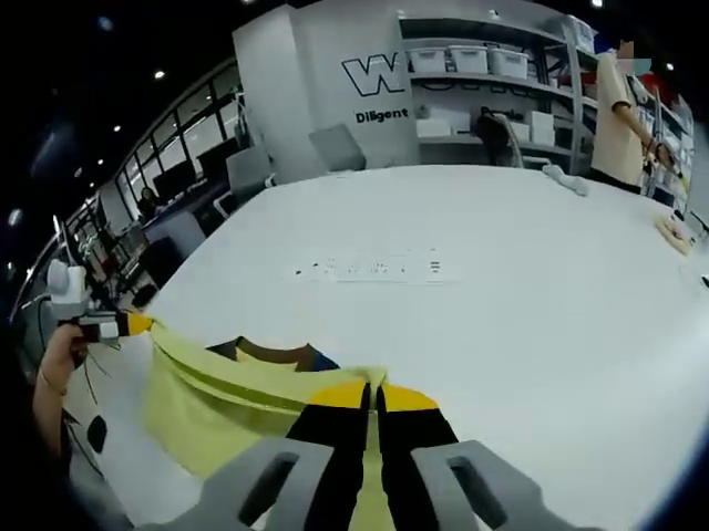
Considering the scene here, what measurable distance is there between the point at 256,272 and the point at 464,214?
441 millimetres

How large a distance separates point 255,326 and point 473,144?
91.22 inches

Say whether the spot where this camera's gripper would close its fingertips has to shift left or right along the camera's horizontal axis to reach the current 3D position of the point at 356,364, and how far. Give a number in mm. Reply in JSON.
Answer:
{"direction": "left", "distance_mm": 25}

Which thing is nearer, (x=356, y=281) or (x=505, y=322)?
(x=505, y=322)

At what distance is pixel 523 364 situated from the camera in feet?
0.649

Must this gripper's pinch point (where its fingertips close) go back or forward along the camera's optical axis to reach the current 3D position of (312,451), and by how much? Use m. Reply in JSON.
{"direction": "back", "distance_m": 0.073}

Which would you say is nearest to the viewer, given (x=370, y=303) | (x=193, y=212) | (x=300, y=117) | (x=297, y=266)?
(x=370, y=303)

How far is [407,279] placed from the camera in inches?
13.09

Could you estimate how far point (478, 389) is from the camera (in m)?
0.193

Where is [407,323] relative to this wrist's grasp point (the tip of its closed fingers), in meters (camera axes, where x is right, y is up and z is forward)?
(0.035, -0.001, 0.147)

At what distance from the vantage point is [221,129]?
7.893 ft

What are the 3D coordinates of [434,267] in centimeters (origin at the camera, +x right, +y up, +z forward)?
(10.0, 1.5, 34.3)

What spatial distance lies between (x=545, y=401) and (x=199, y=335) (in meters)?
0.489

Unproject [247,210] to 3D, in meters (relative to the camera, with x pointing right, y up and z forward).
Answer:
(-0.444, 0.244, 0.752)

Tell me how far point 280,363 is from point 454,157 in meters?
2.322

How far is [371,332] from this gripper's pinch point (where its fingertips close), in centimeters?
14.7

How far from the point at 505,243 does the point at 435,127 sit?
1.599m

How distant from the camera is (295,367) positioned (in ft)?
0.807

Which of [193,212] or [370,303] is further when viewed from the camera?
[193,212]

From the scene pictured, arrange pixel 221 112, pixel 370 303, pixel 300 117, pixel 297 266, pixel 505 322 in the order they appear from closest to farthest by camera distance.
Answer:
pixel 505 322 → pixel 370 303 → pixel 297 266 → pixel 300 117 → pixel 221 112

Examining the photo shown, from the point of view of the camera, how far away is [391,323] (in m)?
0.279

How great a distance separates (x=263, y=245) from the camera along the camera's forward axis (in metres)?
0.502

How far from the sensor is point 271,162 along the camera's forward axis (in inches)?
81.79

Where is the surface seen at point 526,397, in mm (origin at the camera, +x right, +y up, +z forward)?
(157, -120, 170)

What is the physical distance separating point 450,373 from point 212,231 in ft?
7.116

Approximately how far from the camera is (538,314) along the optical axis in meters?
0.238

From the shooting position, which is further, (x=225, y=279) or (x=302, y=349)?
(x=225, y=279)
